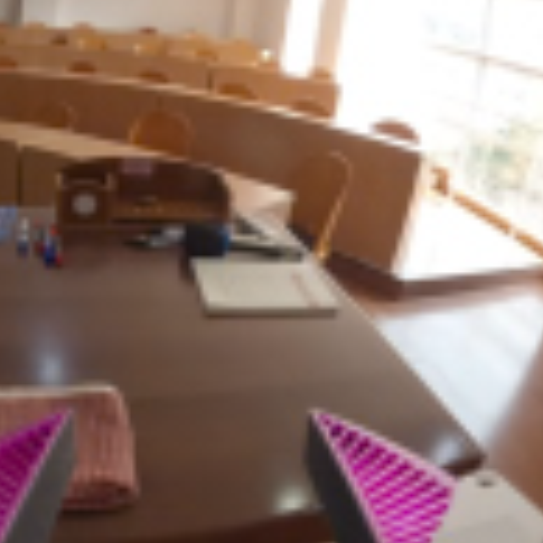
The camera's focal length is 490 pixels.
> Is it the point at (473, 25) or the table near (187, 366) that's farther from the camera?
The point at (473, 25)
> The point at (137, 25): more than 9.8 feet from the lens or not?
Yes
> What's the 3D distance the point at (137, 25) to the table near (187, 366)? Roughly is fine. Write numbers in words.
Twenty-four feet
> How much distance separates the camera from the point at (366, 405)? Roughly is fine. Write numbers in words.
Two feet
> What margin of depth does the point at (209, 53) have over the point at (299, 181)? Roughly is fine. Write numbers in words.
Eight feet
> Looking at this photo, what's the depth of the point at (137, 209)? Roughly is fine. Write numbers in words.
Four feet
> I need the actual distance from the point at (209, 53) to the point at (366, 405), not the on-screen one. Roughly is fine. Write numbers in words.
Seventeen feet
